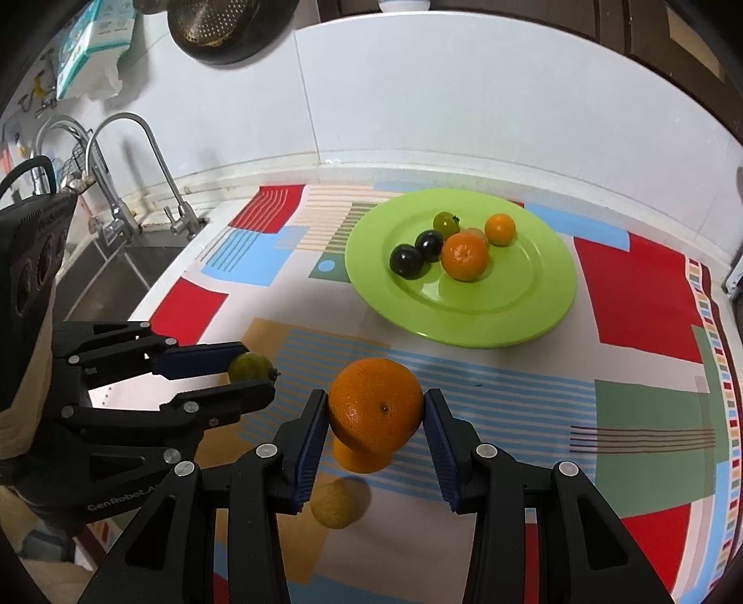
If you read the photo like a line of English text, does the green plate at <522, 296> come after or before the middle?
After

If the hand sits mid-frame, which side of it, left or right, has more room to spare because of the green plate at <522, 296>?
Left

